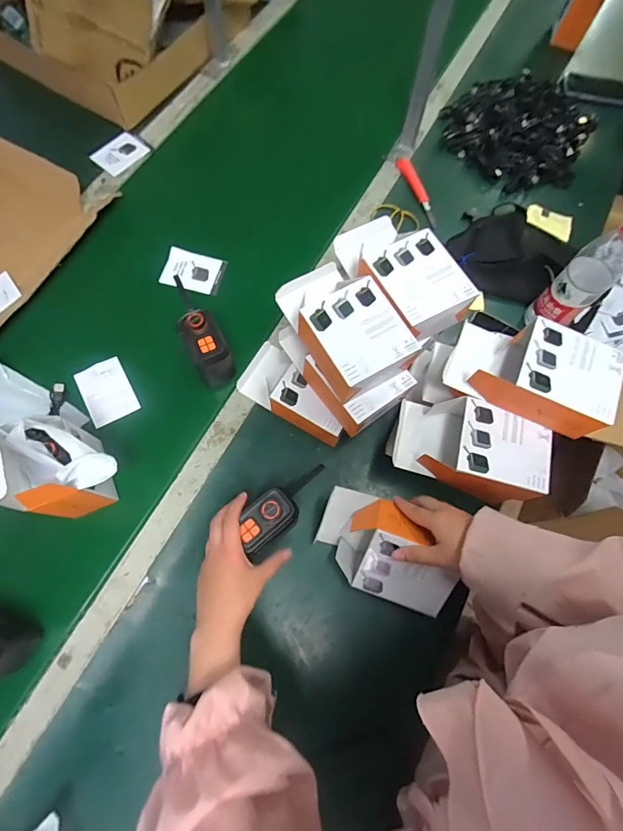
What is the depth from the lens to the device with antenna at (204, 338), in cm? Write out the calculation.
Edge pixels: (174, 277), (227, 384)
Physical size across the view ≈ 18.0 cm
Size in the image = √((227 - 174)² + (384 - 277)²) = 119 px
Focal length ≈ 400 px
Depth = focal length · physical size / size in the image = 400 · 18.0 / 119 = 60.5 cm
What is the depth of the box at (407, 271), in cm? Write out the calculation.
Edge pixels: (360, 225), (461, 320)
Physical size across the view ≈ 18.0 cm
Size in the image = √((461 - 360)² + (320 - 225)²) = 139 px
Depth = focal length · physical size / size in the image = 400 · 18.0 / 139 = 51.8 cm
